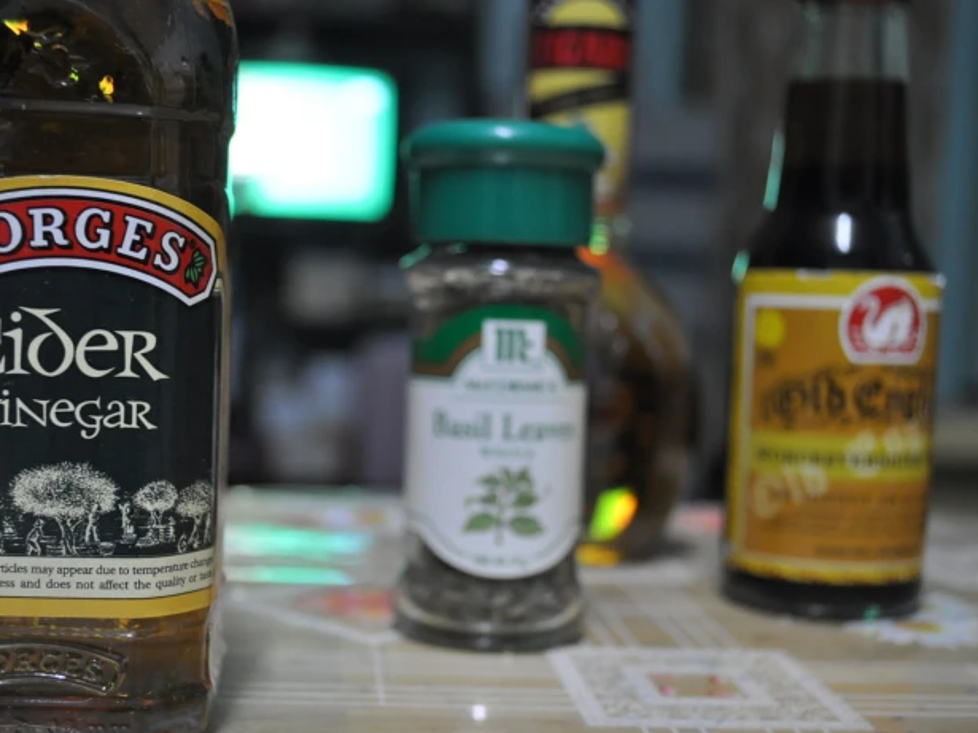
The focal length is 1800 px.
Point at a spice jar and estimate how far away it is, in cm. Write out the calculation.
Position in the image: (495, 383)
Edges: (490, 646), (504, 121)
Size in pixels = √((504 - 490)² + (646 - 121)²) = 525 px
Real size ≈ 10.6 cm
Distance = focal length · real size / size in pixels = 1800 · 10.6 / 525 = 36.3 cm
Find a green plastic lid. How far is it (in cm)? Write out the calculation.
Position in the image: (503, 183)
Edges: (411, 177), (592, 186)
Size in pixels = √((592 - 411)² + (186 - 177)²) = 181 px
Real size ≈ 3.6 cm
Distance = focal length · real size / size in pixels = 1800 · 3.6 / 181 = 35.8 cm
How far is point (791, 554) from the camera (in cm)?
39.4
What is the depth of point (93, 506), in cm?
29.5
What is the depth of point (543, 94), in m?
0.46
